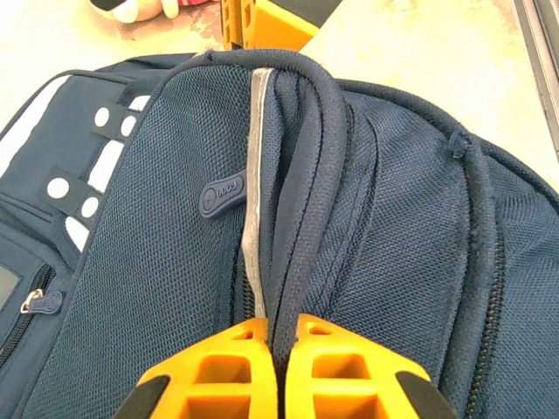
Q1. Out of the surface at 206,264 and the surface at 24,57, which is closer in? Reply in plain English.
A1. Comparing the surface at 206,264 with the surface at 24,57, the nearer to the camera is the surface at 206,264.

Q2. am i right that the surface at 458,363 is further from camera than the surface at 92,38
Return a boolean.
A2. False

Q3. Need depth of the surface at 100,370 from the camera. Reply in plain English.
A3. Looking through the camera, the surface at 100,370 is about 15.2 centimetres away.

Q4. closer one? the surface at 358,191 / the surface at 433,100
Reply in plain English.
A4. In this photo, of the surface at 358,191 and the surface at 433,100, the one closer to the camera is the surface at 358,191.

